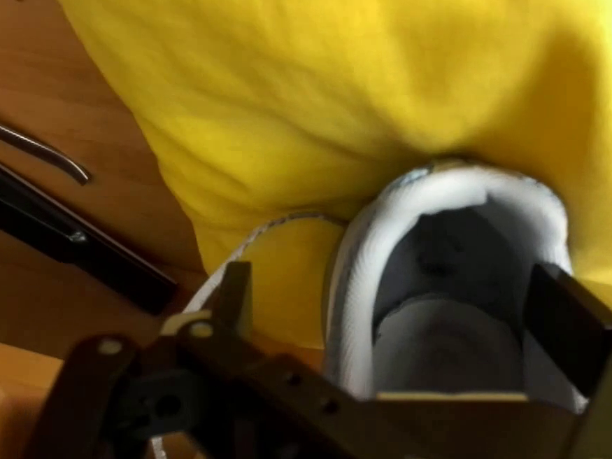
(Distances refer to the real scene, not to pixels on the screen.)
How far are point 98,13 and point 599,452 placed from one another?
0.527ft

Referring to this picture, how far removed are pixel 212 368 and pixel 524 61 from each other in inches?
3.91

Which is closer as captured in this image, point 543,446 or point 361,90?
point 543,446

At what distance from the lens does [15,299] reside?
48.2 centimetres

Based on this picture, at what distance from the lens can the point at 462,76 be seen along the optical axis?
0.130 m

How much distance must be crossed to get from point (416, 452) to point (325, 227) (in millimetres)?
148

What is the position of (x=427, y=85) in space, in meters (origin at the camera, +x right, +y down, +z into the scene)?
(0.032, -0.038, 0.135)

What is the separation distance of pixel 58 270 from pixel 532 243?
0.442 metres

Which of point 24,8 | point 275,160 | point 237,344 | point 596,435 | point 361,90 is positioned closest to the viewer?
point 596,435

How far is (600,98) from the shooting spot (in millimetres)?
121

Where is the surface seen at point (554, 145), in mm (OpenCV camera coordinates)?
(65, -22, 136)

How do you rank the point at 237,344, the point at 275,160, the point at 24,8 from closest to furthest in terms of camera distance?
the point at 237,344 → the point at 275,160 → the point at 24,8

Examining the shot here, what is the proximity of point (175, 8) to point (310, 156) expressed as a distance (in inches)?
2.83

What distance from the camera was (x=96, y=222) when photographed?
432mm

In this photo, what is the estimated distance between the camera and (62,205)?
41.8 cm

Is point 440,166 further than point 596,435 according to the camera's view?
Yes

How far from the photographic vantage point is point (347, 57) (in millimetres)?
132

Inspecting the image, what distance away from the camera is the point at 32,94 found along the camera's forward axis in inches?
13.44

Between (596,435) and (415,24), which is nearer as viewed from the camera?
(596,435)

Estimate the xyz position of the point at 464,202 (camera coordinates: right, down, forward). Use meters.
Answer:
(0.046, -0.008, 0.150)

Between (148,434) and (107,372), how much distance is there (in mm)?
24

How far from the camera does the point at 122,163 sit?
373mm

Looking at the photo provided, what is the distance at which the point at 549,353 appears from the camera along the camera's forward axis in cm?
14.8
